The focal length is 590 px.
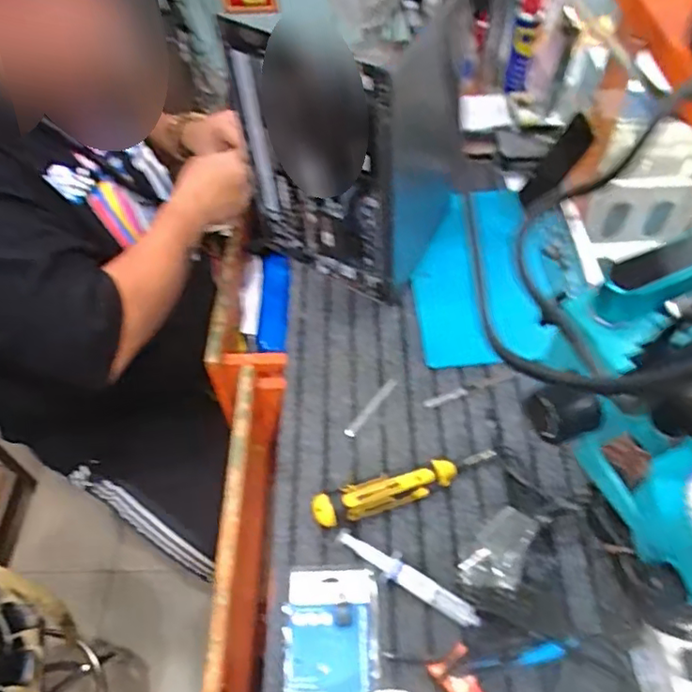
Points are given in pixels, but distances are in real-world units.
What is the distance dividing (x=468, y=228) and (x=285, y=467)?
20.82 inches

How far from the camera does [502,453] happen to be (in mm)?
688

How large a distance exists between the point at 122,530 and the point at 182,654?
0.33 m

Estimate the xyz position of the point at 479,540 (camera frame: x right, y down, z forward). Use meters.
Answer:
(0.141, 0.206, 0.625)

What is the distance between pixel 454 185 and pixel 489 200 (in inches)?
4.01

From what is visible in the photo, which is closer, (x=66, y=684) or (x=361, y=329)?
(x=361, y=329)

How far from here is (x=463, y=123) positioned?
3.804 ft

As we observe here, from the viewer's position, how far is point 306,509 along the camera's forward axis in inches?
26.51

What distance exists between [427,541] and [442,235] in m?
0.53

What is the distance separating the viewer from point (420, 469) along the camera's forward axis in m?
0.66

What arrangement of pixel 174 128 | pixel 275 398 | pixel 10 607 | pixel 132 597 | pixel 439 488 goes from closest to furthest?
pixel 439 488 → pixel 275 398 → pixel 10 607 → pixel 174 128 → pixel 132 597

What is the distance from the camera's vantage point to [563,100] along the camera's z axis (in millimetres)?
984

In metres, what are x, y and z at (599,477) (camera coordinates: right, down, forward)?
(0.206, 0.107, 0.479)

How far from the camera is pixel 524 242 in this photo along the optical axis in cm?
96.9

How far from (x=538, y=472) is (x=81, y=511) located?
1.22m

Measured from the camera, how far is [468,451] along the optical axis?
0.70 metres

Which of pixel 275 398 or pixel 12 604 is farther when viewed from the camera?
pixel 12 604

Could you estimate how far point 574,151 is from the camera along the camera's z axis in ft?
3.05

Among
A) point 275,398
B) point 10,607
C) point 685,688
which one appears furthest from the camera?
point 10,607

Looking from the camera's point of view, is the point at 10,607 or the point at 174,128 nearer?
the point at 10,607

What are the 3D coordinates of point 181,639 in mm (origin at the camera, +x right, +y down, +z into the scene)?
(-370, 663, 1333)

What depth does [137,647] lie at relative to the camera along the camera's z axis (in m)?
1.33

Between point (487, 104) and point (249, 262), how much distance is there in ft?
1.85
